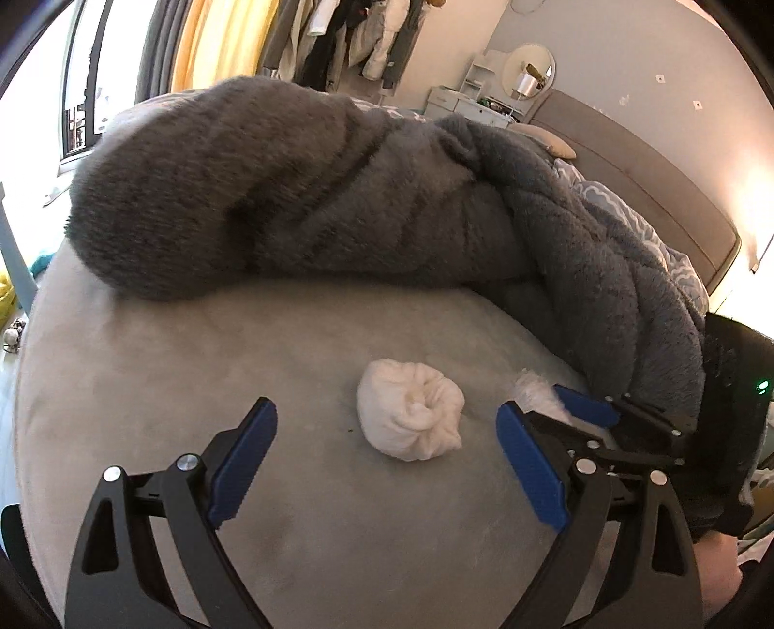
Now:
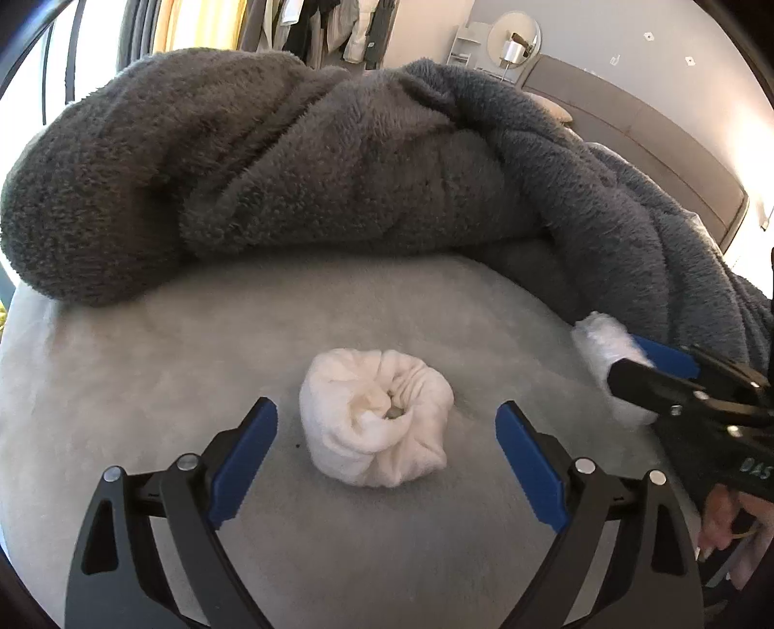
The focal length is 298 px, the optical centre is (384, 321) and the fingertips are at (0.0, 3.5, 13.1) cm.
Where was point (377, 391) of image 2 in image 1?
[418, 390]
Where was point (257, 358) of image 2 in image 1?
[311, 361]
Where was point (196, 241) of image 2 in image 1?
[270, 260]
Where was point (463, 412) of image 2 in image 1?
[468, 415]
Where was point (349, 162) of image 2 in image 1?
[402, 216]
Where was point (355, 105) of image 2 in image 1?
[408, 166]
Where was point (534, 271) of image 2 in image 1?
[528, 308]
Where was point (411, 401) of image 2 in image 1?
[434, 402]
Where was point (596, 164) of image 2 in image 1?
[590, 221]
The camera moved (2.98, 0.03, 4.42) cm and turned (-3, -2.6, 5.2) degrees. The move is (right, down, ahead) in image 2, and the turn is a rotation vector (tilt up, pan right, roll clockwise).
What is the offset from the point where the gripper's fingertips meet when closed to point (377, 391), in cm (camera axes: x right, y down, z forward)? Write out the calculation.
Same point in image 1: (418, 390)
Lens distortion: small
Without the rotation = (418, 390) rotated by (3, 2.6, -5.2) degrees = (437, 370)
Shift in x = 437 - 377 = 60 px
Pixels from centre = 437 - 384 = 53 px
Depth = (focal length * move right - pixels from centre * move ahead) / shift = (298 * 2.98 - 53 * 4.42) / 60 = (888.04 - 234.26) / 60 = 653.78 / 60 = 10.9 cm
Right of the camera = (x - centre x) * depth / focal length = (377 - 384) * 10.9 / 298 = -0.3 cm
Down from the camera = (y - centre y) * depth / focal length = (391 - 321) * 10.9 / 298 = 2.6 cm
From the fingertips = (right, down, depth) - fingertips = (-0.3, 2.6, 10.9) - (0.0, 3.5, 13.1) = (-0.3, -0.9, -2.2) cm
Between the fingers? maybe
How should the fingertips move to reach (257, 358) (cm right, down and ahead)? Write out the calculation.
Same point in image 1: (311, 361)
Lens distortion: too large to triangulate
Estimated depth ≈ 13.4 cm
Right of the camera ≈ -6.2 cm
Down from the camera ≈ 1.8 cm
From the fingertips = (right, down, depth) - fingertips = (-6.2, 1.8, 13.4) - (0.0, 3.5, 13.1) = (-6.2, -1.7, 0.3) cm
Between the fingers? no
